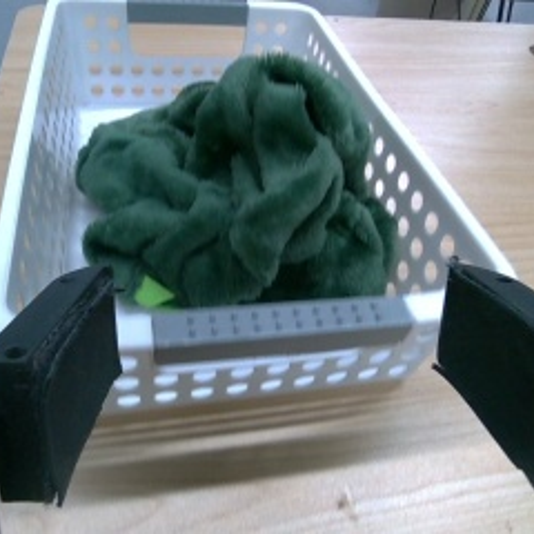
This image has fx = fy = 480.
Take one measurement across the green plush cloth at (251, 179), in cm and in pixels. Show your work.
Physical span: about 14.3 cm
Opposite edges: (81, 190), (363, 172)
Span in pixels = sqrt((363 - 81)^2 + (190 - 172)^2) = 283 px
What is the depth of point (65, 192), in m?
0.263
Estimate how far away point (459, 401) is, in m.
0.217
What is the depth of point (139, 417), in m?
0.198
